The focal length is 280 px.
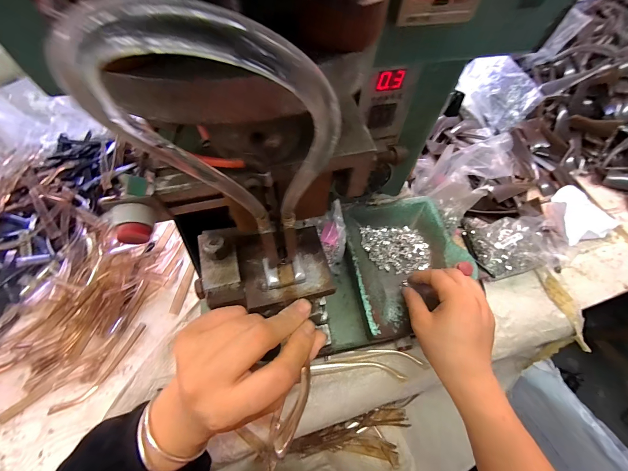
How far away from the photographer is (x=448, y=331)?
0.284 m

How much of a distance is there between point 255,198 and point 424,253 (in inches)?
12.20

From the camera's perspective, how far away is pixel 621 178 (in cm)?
72.3

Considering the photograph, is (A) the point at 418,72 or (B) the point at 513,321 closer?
(A) the point at 418,72

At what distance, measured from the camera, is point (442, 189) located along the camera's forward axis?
0.463 m

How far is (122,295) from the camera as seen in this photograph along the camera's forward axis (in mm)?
403

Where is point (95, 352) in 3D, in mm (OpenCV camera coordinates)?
(-292, 157, 372)

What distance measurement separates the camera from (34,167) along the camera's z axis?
18.56 inches

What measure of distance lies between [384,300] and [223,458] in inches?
10.62

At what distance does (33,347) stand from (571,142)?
1.071 meters

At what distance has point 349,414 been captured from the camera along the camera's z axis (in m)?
0.360

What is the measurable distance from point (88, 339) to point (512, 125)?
0.853 m

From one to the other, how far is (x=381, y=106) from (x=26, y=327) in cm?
54.3

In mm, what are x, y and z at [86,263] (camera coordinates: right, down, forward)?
(-345, 42, 423)

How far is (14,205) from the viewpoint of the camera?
17.26 inches

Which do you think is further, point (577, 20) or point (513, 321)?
point (577, 20)

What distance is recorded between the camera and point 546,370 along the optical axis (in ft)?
2.038

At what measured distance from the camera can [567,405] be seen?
577 mm

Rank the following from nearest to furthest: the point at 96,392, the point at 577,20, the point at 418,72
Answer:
1. the point at 418,72
2. the point at 96,392
3. the point at 577,20

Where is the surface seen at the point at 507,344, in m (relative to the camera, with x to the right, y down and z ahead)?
(0.284, 0.161, 0.409)

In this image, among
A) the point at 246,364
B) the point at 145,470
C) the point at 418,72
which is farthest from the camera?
the point at 418,72

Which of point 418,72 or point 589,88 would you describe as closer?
point 418,72

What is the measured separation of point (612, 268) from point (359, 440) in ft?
1.810
